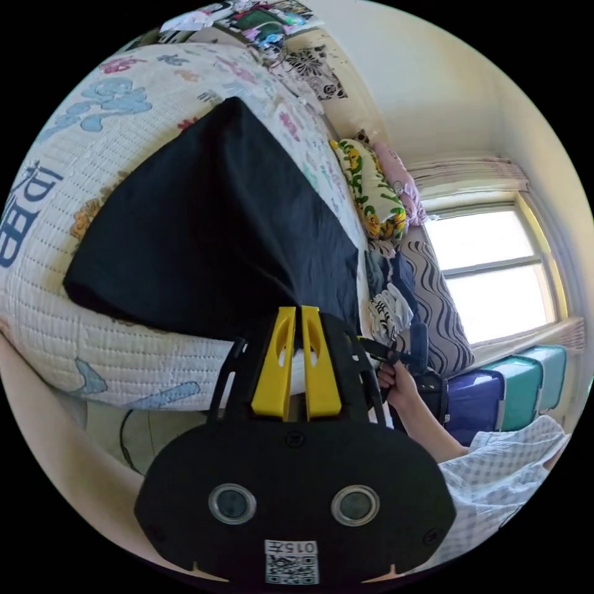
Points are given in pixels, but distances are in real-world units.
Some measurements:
Judging from the image, how far is the spot at x=400, y=222 from the spot at x=349, y=318?
approx. 1.040 m
How far off is the spot at x=444, y=365 from whoever took this picture?
approx. 0.750 m
Is the spot at x=448, y=318 more in the foreground than the spot at x=349, y=318? Answer yes or no.
no
Tell me the distance between the camera and the spot at x=400, y=222.
approx. 1.028 m
Given the spot at x=158, y=358 and the spot at x=432, y=349, return the one closer to the camera.
the spot at x=158, y=358
Find the depth of the spot at x=399, y=184.
approx. 0.918 m
Please estimate how far the spot at x=399, y=184 lies from the spot at x=444, y=365.
approx. 1.199 m
